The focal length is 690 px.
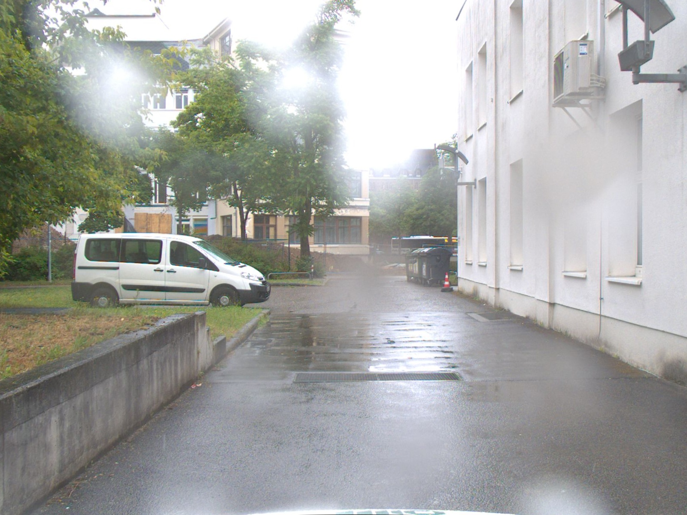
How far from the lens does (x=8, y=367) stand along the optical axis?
14.9 ft

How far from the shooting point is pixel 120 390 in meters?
5.51

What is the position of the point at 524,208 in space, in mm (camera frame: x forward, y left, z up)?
(15877, -4149, 1066)

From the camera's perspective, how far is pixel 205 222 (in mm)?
66449

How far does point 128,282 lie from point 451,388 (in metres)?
11.3

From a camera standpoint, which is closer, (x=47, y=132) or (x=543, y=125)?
(x=47, y=132)

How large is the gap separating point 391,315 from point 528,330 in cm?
383

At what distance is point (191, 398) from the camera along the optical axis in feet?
24.5

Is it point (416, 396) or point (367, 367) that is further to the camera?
point (367, 367)

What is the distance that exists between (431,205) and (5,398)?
72.1 metres

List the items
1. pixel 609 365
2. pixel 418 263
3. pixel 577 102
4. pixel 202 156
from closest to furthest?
pixel 609 365
pixel 577 102
pixel 418 263
pixel 202 156

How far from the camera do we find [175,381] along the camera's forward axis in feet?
23.8

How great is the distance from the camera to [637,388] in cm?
773

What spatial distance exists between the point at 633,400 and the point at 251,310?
32.6 ft

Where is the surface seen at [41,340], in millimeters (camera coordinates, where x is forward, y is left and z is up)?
(5724, 2477, -645)

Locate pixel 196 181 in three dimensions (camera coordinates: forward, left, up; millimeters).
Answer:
(33692, 7095, 3504)

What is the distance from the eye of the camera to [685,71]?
7.80m

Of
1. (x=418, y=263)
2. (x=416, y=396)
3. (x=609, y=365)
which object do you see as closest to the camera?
(x=416, y=396)

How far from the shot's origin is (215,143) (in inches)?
1645

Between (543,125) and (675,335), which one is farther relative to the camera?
(543,125)

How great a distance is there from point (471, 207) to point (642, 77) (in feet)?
42.1

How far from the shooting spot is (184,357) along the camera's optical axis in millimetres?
7689

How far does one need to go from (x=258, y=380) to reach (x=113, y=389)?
10.9 ft
